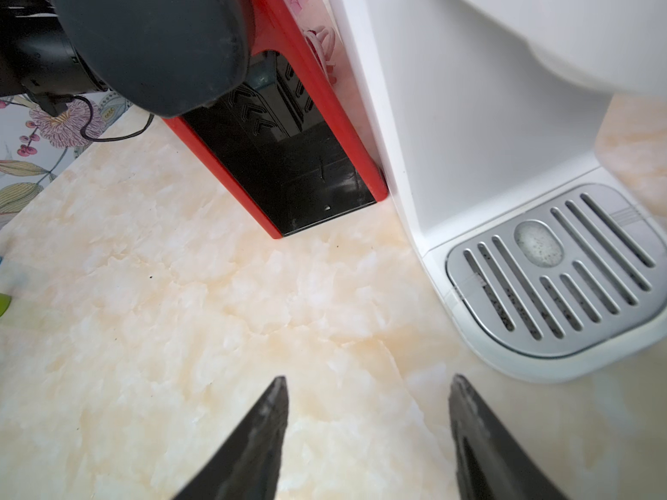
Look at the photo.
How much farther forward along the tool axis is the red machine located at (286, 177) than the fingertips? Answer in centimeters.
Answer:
It's 18.6 centimeters.
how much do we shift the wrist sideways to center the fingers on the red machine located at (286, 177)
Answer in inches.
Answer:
Maybe 2.9 inches left.
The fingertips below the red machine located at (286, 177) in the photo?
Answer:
Yes.
